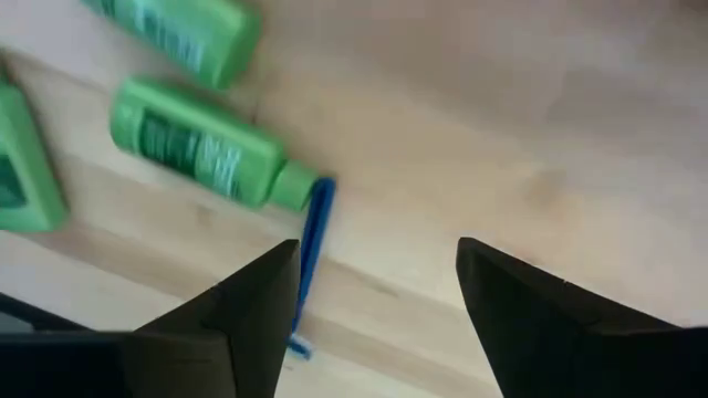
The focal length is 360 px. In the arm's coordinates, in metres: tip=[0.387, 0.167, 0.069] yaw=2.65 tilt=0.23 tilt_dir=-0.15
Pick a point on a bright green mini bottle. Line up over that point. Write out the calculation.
Bright green mini bottle: pixel (33, 209)
Going straight down, the gripper lands at: (407, 172)
Error right in the picture: about -0.201 m
Error up in the picture: about -0.028 m
Picture right, in the arm's axes = (cos(yaw), sin(yaw)) = (cos(2.65), sin(2.65)) = (-0.882, 0.472)
Picture up, in the arm's axes = (-sin(yaw), cos(yaw)) = (-0.472, -0.882)
Move = error right * picture right + error up * picture up = -0.201 * (-0.882, 0.472) + (-0.028) * (-0.472, -0.882) = (0.190, -0.070) m
New position = tip + move = (0.387, 0.167) + (0.190, -0.070) = (0.577, 0.097) m
Distance to move = sqrt(0.190^2 + (-0.070)^2) = 0.202 m
Lined up before the move (within 0.02 m)? 0.202 >= 0.02, so no
